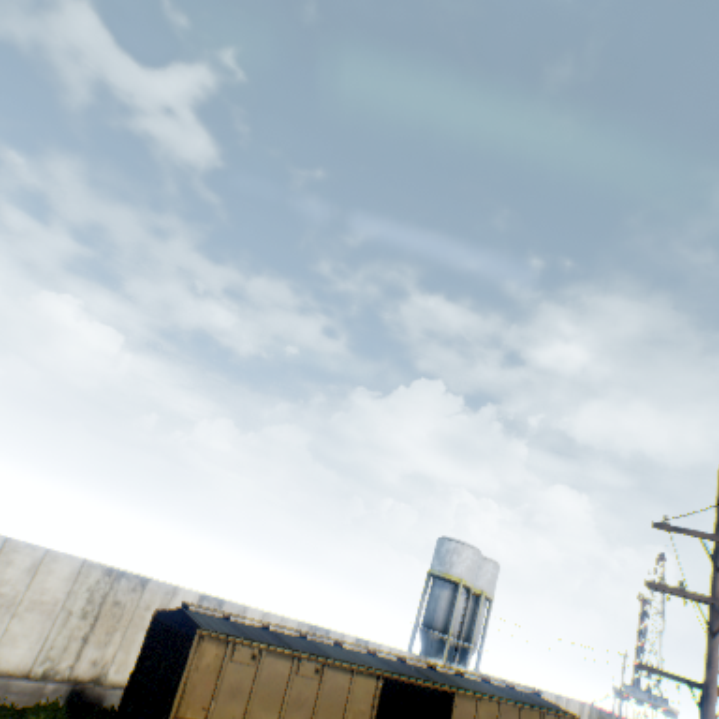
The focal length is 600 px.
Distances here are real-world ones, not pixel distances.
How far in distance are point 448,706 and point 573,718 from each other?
3.91 meters

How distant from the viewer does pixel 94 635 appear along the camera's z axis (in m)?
17.7

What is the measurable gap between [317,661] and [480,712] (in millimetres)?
5537

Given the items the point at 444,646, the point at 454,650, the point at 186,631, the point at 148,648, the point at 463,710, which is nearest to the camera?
the point at 186,631

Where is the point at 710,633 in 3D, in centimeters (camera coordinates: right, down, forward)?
(615, 476, 1087)

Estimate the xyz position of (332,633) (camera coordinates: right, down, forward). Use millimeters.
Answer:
(-1159, 11978, 27517)

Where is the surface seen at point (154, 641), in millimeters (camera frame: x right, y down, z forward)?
(-5008, 6855, 15380)

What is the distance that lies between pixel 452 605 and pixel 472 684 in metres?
38.1

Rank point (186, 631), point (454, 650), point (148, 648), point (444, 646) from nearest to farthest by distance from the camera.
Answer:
1. point (186, 631)
2. point (148, 648)
3. point (444, 646)
4. point (454, 650)

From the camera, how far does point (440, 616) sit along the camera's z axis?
5380 cm

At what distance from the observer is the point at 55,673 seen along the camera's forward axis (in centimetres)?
1685

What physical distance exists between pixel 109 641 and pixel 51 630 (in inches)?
80.0

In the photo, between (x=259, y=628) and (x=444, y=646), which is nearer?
(x=259, y=628)

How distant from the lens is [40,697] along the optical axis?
16542 mm

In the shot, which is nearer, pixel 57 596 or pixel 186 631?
pixel 186 631

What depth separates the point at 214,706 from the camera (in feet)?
44.4

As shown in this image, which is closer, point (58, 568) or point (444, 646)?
point (58, 568)

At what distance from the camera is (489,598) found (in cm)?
5919

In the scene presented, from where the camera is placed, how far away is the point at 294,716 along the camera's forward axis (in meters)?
14.5

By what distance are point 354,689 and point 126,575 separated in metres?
7.58

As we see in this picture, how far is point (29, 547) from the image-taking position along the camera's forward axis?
15868mm

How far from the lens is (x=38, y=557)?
16.1 metres

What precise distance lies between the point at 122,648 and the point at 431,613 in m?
40.4
